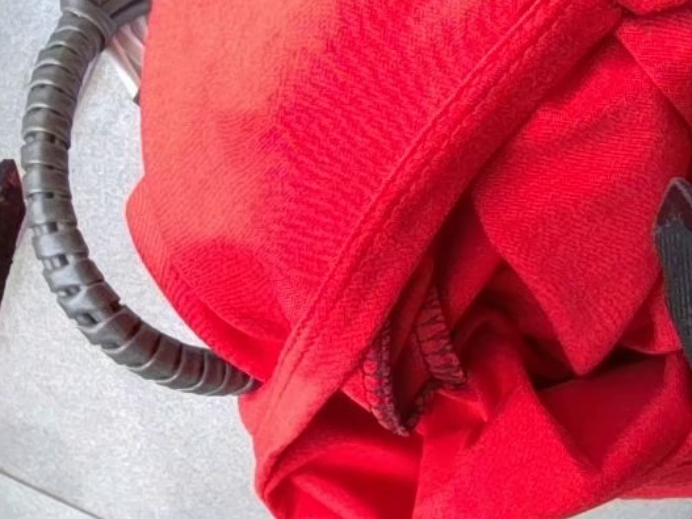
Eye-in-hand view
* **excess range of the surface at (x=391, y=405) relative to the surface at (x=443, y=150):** 3.6 cm
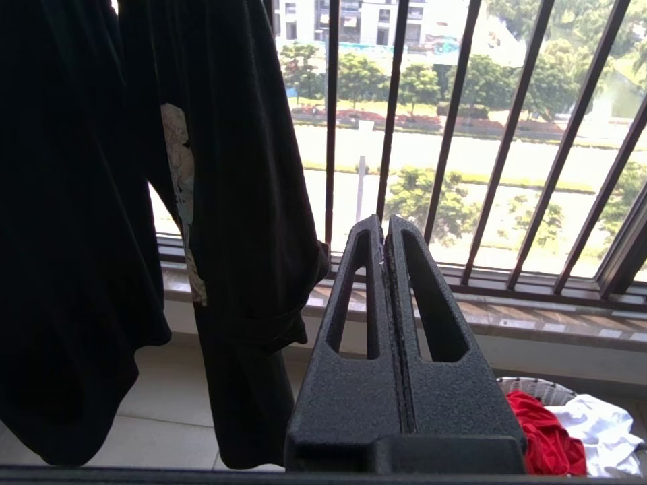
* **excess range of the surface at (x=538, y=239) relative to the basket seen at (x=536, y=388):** 17.3 cm
